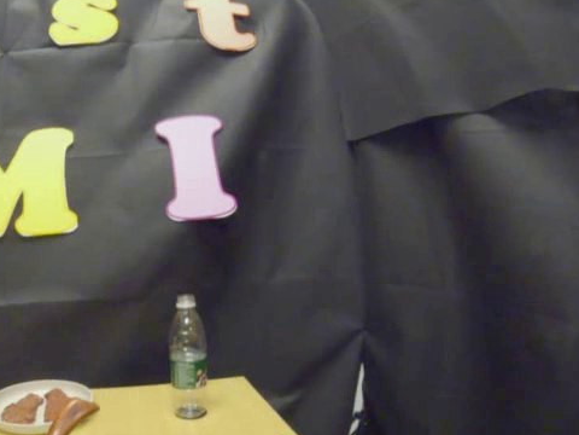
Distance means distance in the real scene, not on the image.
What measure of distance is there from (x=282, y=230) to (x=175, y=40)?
0.662 metres

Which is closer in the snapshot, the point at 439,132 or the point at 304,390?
the point at 439,132

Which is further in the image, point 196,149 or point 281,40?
point 281,40

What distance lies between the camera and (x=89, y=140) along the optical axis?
2.723 ft

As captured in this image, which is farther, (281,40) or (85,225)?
(281,40)

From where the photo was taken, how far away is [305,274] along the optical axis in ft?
3.178

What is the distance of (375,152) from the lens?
0.987 meters

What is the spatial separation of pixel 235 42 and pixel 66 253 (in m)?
0.824

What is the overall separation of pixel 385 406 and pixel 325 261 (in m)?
0.446

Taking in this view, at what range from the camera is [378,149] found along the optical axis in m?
0.980

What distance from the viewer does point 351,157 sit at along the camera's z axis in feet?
3.513

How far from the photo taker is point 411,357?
836mm

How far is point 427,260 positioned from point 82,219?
783 mm

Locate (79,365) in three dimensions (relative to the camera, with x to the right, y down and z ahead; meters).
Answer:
(-0.459, 0.372, 0.710)

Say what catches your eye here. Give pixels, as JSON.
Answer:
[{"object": "water bottle", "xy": [188, 357]}]

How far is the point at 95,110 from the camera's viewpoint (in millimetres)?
855

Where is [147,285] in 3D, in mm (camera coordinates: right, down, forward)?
(-314, 171, 809)

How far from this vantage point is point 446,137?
79.2 cm
